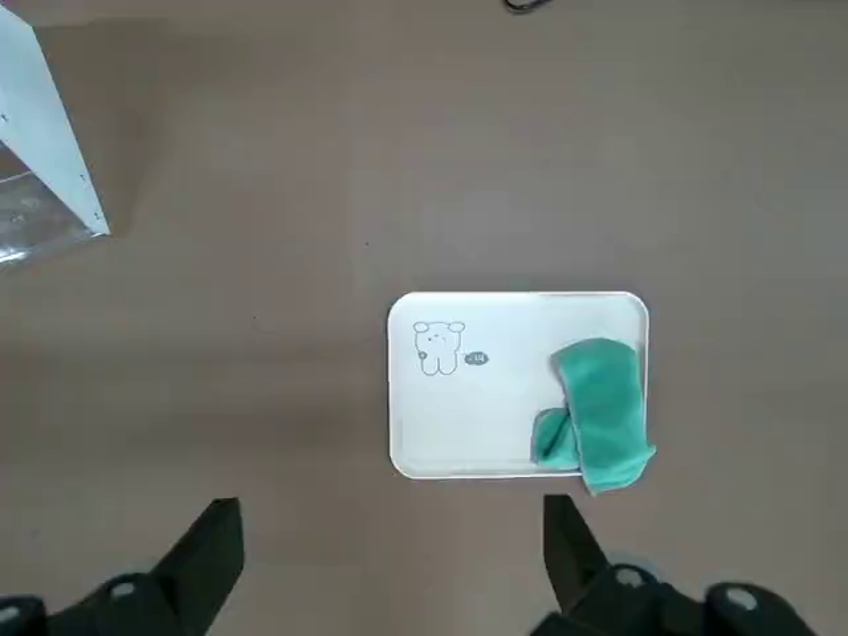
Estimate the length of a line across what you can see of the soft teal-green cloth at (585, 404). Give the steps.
Physical size ~ 17.3 cm
Opposite edges: (575, 344), (601, 490)
Apparent size = sqrt((601 - 575)**2 + (490 - 344)**2) = 148 px
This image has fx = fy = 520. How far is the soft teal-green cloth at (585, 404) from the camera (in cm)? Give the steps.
Distance from the camera = focal length * physical size / apparent size = 520 * 17.3 / 148 = 60.8 cm
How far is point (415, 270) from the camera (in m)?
0.60
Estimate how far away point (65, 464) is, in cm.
59.5
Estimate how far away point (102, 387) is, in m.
0.59
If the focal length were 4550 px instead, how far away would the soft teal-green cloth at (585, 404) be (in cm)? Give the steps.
Distance from the camera = focal length * physical size / apparent size = 4550 * 17.3 / 148 = 531.9 cm
